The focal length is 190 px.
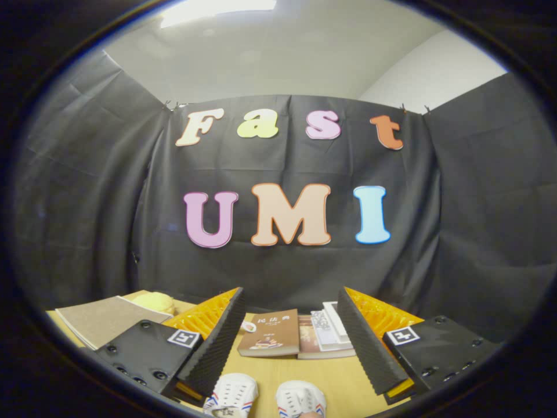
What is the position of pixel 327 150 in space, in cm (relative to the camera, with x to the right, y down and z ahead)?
(26.0, -36.7, 97.0)

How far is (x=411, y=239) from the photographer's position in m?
0.774

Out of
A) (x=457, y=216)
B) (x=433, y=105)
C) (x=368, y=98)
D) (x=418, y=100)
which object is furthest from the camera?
(x=368, y=98)

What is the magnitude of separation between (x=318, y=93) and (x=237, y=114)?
1.789m

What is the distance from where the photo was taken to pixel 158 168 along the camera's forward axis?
3.421 feet

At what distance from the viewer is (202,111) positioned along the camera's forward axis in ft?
3.777

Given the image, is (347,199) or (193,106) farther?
(193,106)

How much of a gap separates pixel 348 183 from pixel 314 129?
42.7 centimetres

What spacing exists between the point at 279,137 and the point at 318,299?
1004 millimetres

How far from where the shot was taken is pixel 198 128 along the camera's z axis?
111.0cm

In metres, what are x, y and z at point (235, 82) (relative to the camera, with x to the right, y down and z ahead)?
(-0.583, -1.825, 1.837)

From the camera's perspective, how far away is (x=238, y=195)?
96.3 centimetres

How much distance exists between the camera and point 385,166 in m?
0.905

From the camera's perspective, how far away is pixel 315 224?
886mm

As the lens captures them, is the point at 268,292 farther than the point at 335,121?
No

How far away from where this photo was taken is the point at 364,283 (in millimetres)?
768

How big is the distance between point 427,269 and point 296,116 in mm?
1243

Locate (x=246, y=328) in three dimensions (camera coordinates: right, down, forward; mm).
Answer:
(-112, 425, 477)

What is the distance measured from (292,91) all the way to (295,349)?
9.428 feet

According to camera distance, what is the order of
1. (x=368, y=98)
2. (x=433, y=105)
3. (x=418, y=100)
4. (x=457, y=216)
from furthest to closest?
(x=368, y=98), (x=418, y=100), (x=433, y=105), (x=457, y=216)

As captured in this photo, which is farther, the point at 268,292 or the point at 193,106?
the point at 193,106

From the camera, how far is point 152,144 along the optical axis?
106.7cm

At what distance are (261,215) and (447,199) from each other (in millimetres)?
1002
